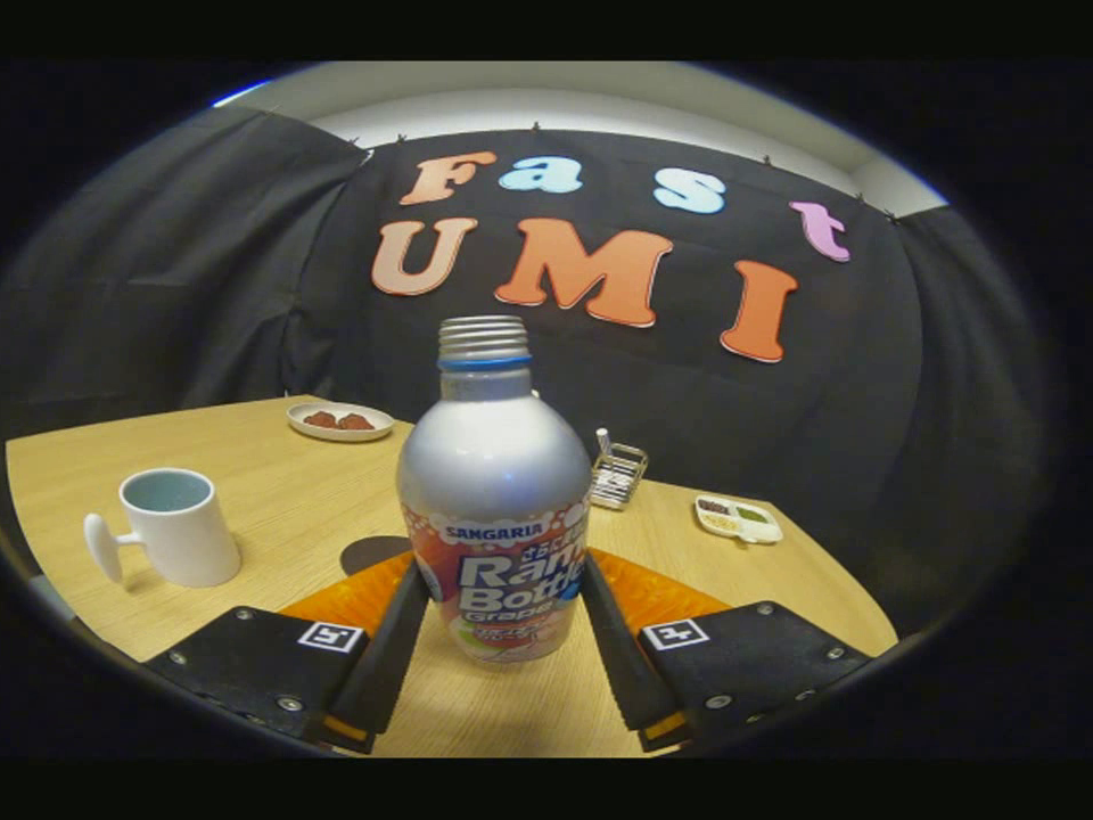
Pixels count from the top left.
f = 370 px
Q: What distance separates the dark round coaster at <370, 552> from the camera?
A: 32.9 centimeters.
Q: What distance separates the small white plate at <339, 420> from the wooden table at <290, 501>?
A: 32.4 centimeters.
Q: What's the actual width across the silver bottle at <495, 477>?
A: 5.7 centimeters.
Q: Which is closer to the camera if you compare the small divided dish at <738, 518> and the small white plate at <339, 420>?
A: The small divided dish.
Q: Can you tell how far the silver bottle at <495, 477> is from the camera?
A: 9.6 centimeters.
